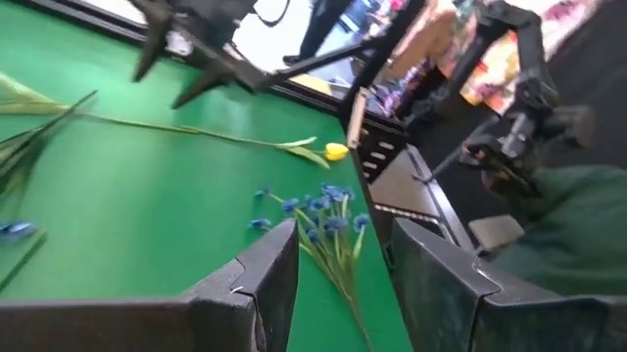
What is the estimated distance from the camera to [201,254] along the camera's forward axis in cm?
40.9

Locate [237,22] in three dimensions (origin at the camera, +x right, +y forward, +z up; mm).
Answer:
(-99, 394, 196)

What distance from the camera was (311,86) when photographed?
872mm

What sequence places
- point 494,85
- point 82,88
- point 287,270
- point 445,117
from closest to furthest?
point 287,270 < point 82,88 < point 445,117 < point 494,85

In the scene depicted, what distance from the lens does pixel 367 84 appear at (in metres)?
0.796

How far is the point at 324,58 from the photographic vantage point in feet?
2.456

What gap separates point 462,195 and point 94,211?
8.726 feet

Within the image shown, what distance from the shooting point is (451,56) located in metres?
2.571

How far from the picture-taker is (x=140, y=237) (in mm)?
386

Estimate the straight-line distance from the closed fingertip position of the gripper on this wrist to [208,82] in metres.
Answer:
0.343

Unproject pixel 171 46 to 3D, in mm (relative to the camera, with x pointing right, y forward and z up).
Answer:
(-307, 669, 283)

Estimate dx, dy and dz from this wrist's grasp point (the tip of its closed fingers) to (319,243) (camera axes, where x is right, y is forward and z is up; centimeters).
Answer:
(-0.5, 38.8, -8.2)

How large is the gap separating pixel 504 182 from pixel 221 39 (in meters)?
0.534

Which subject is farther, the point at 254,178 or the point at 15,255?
the point at 254,178

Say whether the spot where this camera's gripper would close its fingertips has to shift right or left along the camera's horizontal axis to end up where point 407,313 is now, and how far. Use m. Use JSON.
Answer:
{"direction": "right", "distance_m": 0.135}

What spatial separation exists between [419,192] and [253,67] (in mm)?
2613

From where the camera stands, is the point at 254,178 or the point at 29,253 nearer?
the point at 29,253

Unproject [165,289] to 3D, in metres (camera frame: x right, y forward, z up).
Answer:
(-0.173, 0.359, -0.126)

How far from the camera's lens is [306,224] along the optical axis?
510mm

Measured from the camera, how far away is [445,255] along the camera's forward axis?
0.247 feet

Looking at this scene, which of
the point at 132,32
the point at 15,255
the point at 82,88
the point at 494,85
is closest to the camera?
the point at 15,255

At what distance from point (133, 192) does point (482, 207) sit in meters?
2.490

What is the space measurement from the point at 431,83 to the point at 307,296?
2.695 m

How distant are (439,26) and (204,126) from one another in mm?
2413

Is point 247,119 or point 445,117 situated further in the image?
point 445,117

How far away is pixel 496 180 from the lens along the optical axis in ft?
1.930

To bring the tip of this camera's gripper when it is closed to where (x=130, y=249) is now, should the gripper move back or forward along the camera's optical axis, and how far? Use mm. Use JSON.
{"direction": "forward", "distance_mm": 261}
